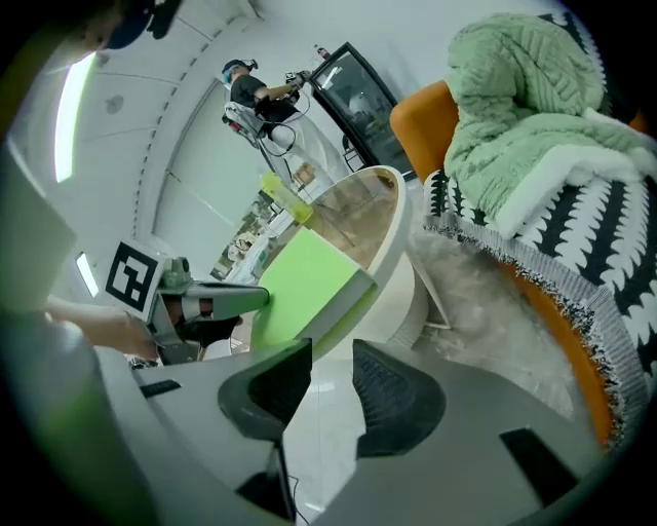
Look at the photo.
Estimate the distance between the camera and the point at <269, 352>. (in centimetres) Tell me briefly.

7.1 centimeters from the camera.

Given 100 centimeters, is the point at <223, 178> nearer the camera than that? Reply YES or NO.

NO

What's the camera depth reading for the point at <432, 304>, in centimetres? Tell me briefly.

Its depth is about 46.8 centimeters.

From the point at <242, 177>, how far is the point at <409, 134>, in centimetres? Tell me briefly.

About 256.6 centimeters, straight-line.

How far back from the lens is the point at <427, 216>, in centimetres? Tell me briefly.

Approximately 37.0 centimeters.

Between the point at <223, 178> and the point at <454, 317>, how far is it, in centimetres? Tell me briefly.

Around 303.9 centimeters.

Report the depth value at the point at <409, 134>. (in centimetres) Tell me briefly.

The camera is 26.3 centimeters from the point at <409, 134>.

